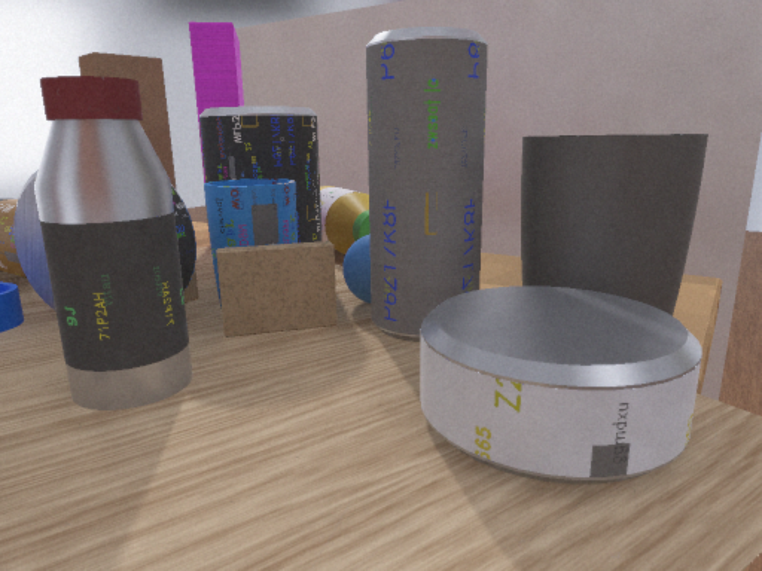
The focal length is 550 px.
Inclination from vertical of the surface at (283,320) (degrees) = 0
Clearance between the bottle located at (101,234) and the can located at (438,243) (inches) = 3.4
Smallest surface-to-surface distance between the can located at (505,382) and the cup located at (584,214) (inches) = 0.4
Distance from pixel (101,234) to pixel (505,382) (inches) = 5.3
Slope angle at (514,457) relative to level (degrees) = 90
